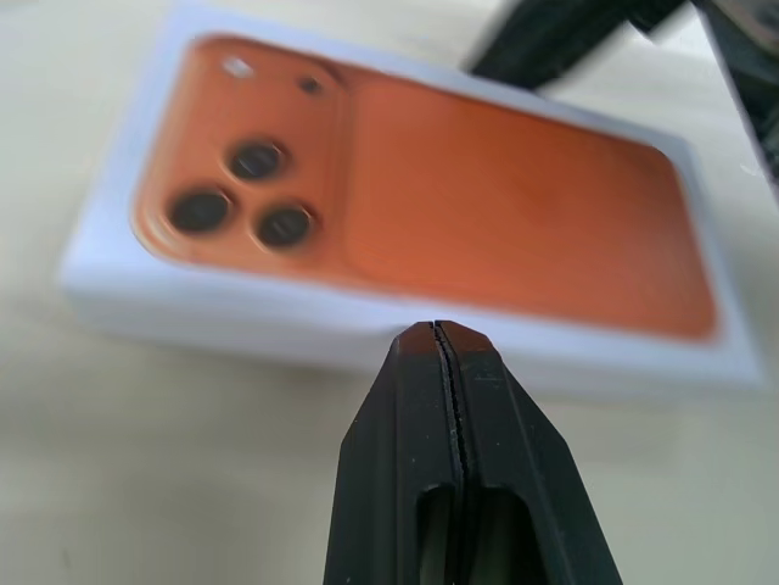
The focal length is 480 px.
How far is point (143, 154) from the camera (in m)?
0.104
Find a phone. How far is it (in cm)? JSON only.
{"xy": [301, 167], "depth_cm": 11.1}
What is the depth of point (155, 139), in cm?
10.6
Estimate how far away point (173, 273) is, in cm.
9.3
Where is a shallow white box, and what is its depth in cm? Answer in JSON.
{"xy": [601, 354], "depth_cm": 10.4}
